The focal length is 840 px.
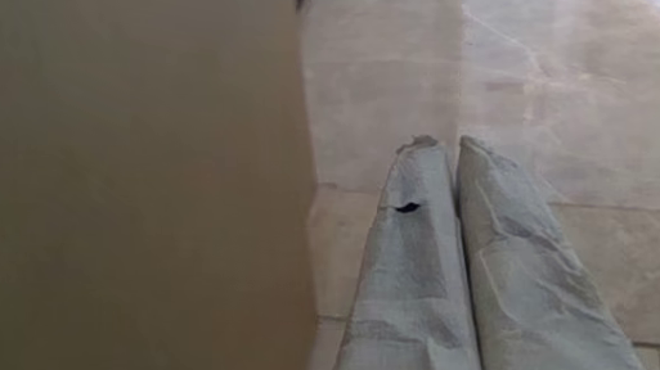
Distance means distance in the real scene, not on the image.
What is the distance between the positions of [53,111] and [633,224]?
2.971 ft

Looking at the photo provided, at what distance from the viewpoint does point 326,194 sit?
120.6cm

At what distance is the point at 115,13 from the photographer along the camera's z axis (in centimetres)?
44.7

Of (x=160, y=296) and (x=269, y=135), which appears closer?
(x=160, y=296)

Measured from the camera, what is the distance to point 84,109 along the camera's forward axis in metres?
0.420

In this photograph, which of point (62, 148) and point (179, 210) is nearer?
point (62, 148)

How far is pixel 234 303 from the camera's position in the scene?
2.220 feet

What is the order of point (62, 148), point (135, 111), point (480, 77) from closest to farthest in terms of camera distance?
point (62, 148)
point (135, 111)
point (480, 77)

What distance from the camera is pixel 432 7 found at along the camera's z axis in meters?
1.639

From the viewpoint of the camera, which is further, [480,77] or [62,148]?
[480,77]

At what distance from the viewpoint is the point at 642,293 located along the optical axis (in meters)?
1.011

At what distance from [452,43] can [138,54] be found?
111.2cm

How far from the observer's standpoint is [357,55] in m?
1.514

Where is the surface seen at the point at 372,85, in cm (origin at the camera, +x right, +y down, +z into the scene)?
(7.3, -16.9, 143.2)

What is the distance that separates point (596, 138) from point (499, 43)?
1.063 feet

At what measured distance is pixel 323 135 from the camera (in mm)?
1325

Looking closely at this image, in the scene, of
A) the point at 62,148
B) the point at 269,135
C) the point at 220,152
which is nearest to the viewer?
the point at 62,148

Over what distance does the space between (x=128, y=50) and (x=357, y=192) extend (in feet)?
2.491

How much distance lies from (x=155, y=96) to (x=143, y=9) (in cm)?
5.2

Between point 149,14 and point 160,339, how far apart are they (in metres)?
0.198

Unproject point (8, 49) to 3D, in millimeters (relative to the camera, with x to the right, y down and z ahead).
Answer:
(-131, -55, 352)

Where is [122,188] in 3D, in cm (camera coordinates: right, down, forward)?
(-11.3, 0.2, 46.7)

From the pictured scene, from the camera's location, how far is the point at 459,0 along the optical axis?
166.1 cm
